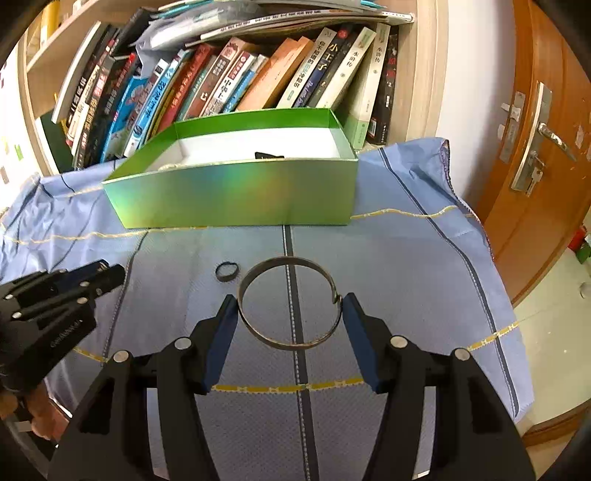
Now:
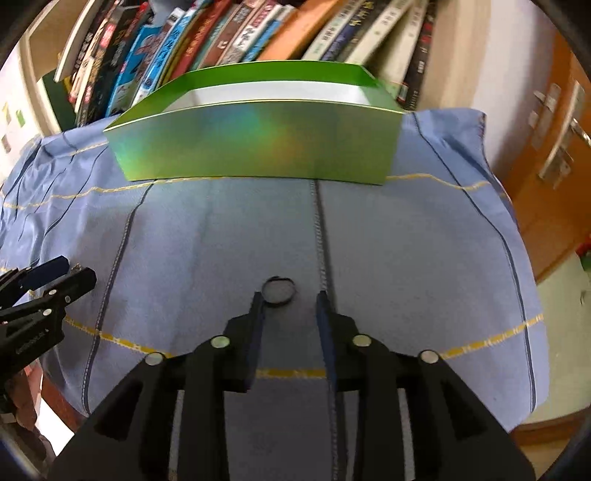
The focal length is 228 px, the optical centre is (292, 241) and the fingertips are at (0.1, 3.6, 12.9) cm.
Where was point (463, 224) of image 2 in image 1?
[426, 252]
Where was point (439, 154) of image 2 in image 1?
[406, 185]
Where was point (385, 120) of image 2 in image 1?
[343, 169]
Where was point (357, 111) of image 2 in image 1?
[319, 164]
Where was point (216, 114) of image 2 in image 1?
[199, 174]
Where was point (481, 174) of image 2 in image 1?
[447, 199]
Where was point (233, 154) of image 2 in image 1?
[214, 208]
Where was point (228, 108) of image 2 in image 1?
[208, 169]
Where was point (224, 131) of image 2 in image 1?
[204, 190]
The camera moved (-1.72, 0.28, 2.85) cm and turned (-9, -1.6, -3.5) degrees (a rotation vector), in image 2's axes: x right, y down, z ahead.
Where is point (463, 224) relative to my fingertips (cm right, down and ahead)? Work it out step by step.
Same point in image 1: (426, 252)
Lens distortion: too large to triangulate
Depth by eye ≈ 15.7 cm
Right of the camera ≈ 14.9 cm
Down from the camera ≈ -1.4 cm
Offset = (right, down, depth) − fingertips = (14.9, -1.4, 15.7) − (0.1, 3.6, 12.9) = (14.8, -5.0, 2.8) cm
Would the fingertips close on that exact spot? no
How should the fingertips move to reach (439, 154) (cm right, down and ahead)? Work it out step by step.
Same point in image 1: (406, 185)
Lens distortion: too large to triangulate
Depth by eye ≈ 23.1 cm
Right of the camera ≈ 18.8 cm
Down from the camera ≈ -11.0 cm
Offset = (right, down, depth) − fingertips = (18.8, -11.0, 23.1) − (0.1, 3.6, 12.9) = (18.7, -14.6, 10.2) cm
Would the fingertips close on that exact spot? no
